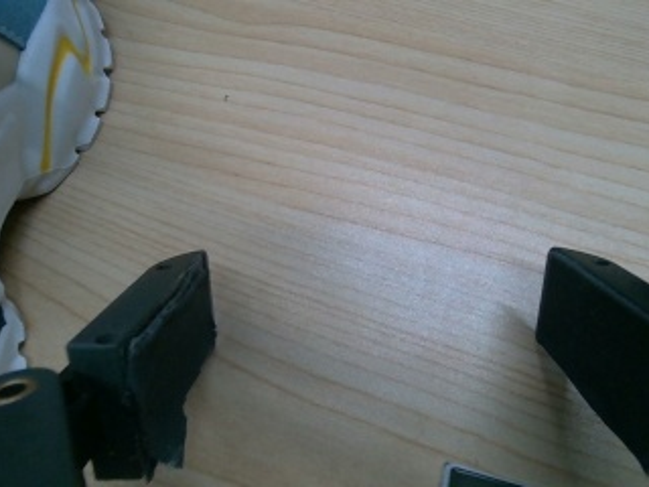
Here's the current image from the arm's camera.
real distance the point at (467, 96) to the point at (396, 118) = 0.026 meters.
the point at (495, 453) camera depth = 0.092 meters.
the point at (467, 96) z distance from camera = 0.142 meters.
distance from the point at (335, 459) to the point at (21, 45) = 0.129 meters.
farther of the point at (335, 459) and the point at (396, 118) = The point at (396, 118).
